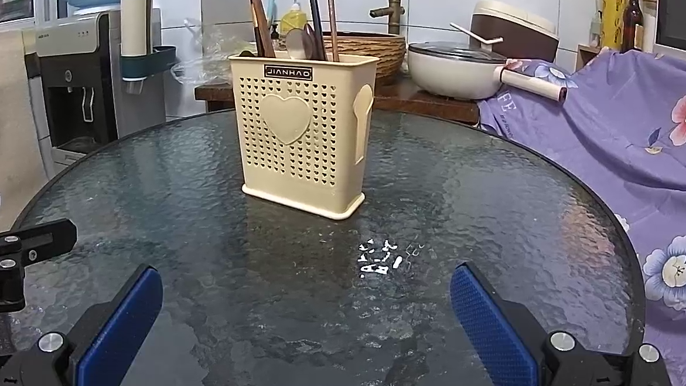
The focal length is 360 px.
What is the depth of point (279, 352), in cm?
20.9
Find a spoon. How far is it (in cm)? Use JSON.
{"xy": [299, 41], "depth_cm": 37.2}
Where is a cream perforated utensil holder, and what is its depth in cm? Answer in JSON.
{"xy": [305, 144], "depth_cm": 34.8}
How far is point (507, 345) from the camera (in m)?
0.069
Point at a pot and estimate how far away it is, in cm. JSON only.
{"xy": [457, 67], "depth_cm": 81.0}
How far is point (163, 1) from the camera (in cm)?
100.7
